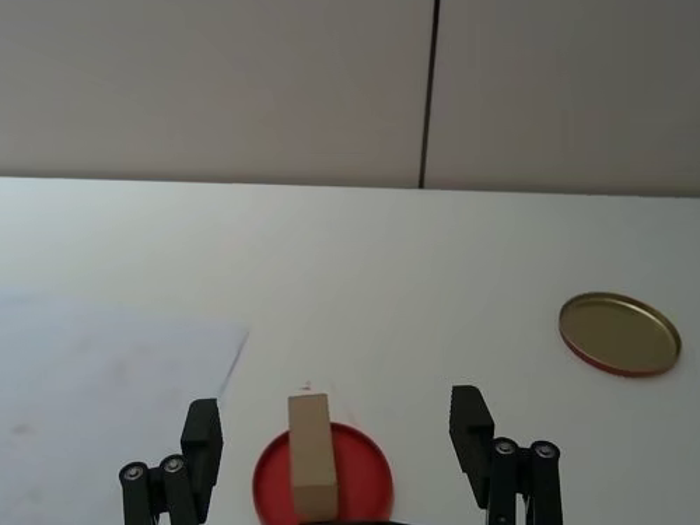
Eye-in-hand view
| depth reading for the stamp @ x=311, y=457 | 23 cm. |
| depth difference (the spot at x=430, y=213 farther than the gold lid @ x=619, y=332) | 10 cm. |
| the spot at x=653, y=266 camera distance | 39 cm. |
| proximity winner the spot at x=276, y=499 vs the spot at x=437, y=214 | The spot at x=276, y=499. |
